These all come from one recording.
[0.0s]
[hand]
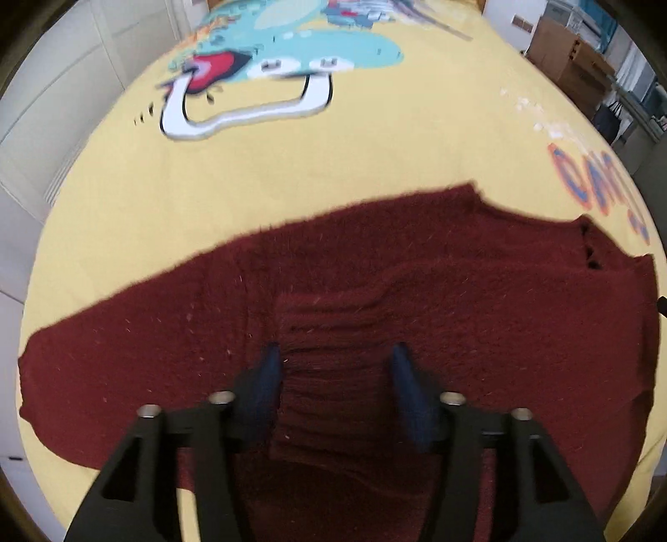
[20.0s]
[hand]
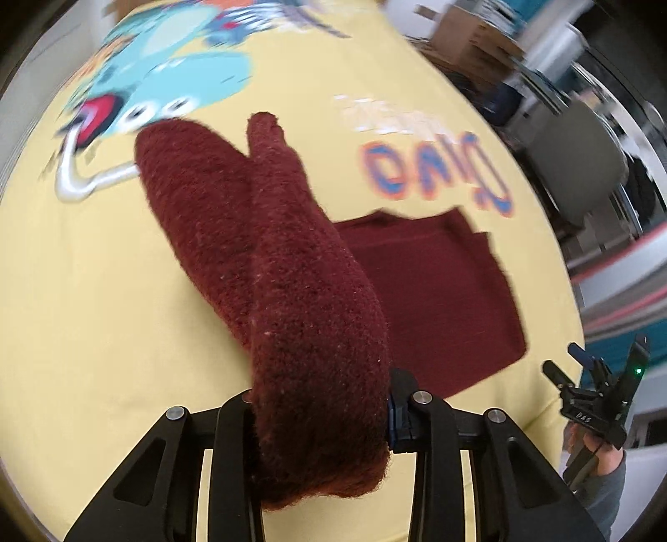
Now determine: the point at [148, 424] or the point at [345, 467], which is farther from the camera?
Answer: the point at [148, 424]
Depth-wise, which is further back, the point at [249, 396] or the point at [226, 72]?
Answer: the point at [226, 72]
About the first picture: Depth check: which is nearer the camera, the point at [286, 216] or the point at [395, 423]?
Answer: the point at [395, 423]
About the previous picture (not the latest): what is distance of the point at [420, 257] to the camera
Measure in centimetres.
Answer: 15.1 centimeters
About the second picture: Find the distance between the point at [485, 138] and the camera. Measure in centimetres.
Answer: 51.6 centimeters
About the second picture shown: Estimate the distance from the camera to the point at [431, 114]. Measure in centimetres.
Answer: 47.1 centimeters
